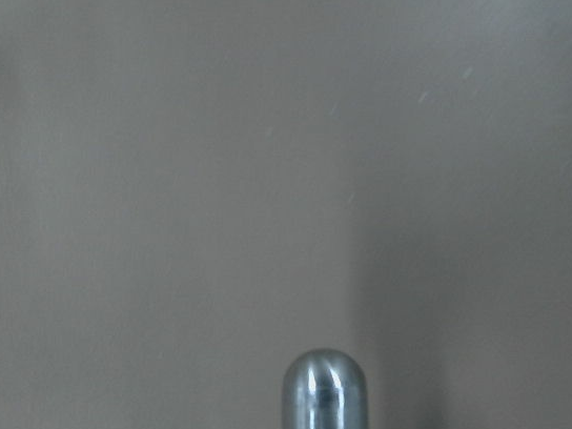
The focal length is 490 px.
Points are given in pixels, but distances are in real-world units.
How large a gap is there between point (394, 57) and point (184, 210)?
12.4cm

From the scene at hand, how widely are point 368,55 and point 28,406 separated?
0.727 feet

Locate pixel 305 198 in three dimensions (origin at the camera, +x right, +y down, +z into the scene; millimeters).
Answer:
(9, -7, 226)

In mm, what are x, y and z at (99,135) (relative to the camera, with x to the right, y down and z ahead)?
(-87, -37, 230)

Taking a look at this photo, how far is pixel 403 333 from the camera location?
216 millimetres

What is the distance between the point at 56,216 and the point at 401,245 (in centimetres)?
15.8

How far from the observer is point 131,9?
240 millimetres

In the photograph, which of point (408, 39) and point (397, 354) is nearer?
point (397, 354)

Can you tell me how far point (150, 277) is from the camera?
21.9cm

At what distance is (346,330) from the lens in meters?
0.216

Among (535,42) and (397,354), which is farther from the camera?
(535,42)

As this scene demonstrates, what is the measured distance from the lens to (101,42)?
0.779 ft

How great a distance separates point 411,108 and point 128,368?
175 mm

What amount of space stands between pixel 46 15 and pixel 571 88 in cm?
25.6

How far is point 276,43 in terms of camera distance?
23.8 centimetres

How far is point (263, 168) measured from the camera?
8.98 inches

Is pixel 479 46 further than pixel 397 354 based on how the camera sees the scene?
Yes

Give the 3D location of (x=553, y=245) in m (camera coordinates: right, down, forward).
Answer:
(0.123, 0.014, 0.223)

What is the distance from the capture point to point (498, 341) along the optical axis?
21.6 cm

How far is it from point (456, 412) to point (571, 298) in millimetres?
74

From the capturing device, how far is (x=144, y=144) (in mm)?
229
